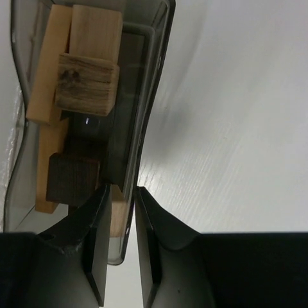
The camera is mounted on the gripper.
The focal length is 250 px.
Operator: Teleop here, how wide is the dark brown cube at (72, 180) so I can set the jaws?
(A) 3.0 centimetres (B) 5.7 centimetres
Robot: (A)
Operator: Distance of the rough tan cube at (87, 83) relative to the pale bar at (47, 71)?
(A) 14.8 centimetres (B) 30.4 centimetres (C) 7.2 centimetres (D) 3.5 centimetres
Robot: (D)
